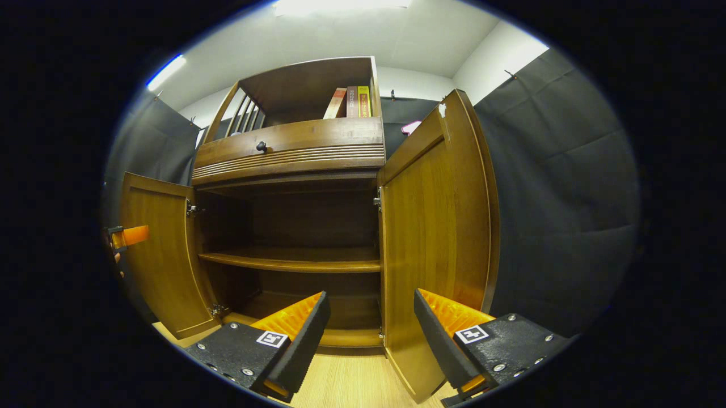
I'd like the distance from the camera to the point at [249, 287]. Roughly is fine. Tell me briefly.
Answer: The depth is 63 centimetres.
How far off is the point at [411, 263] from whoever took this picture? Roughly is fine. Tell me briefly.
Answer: About 22 centimetres from the camera.
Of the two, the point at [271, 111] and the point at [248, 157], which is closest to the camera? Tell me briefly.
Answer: The point at [248, 157] is the nearer one.
